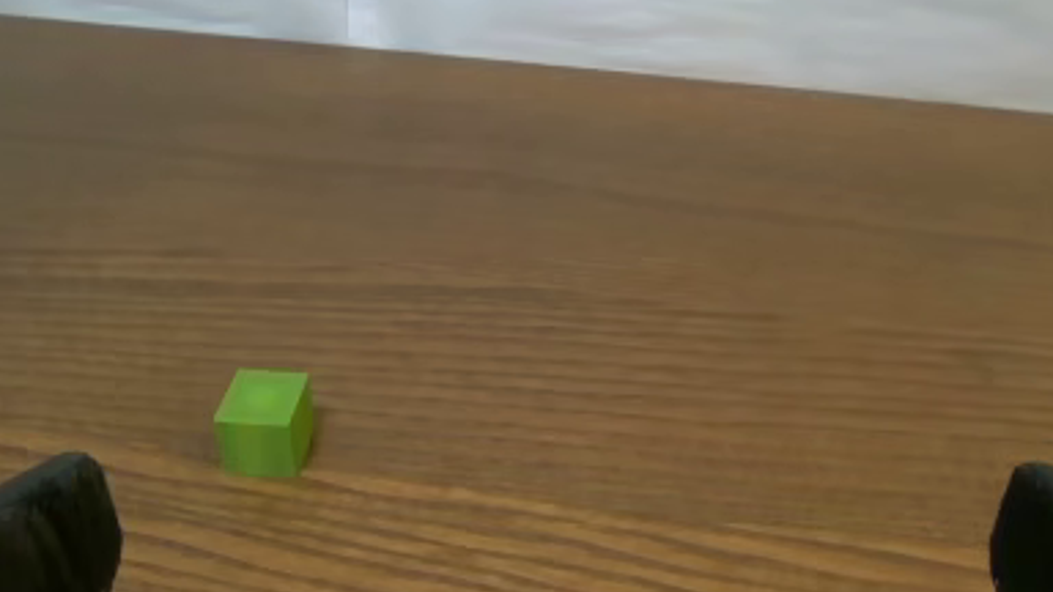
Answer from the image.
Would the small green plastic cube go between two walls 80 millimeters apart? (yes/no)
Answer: Yes
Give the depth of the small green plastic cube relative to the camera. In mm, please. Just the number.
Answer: 306
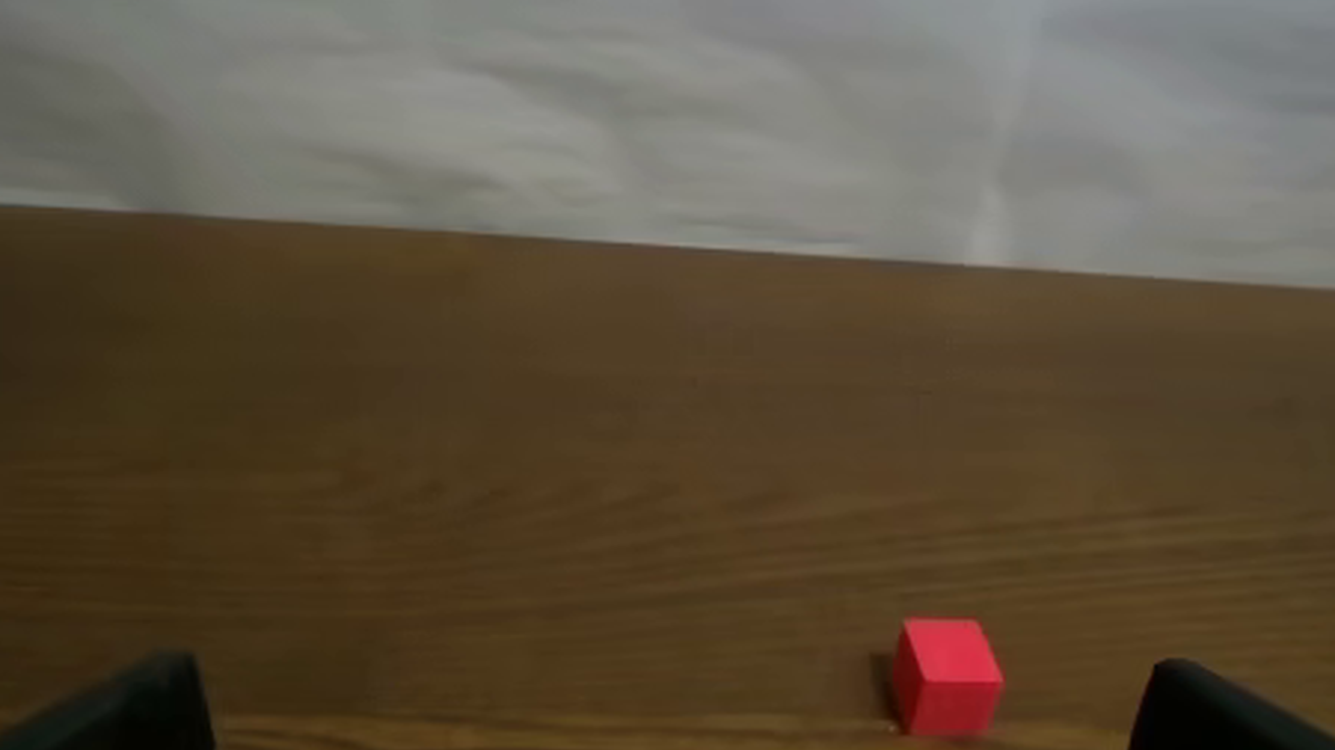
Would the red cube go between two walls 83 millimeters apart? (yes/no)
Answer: Yes
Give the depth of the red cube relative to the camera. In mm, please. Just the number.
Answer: 305
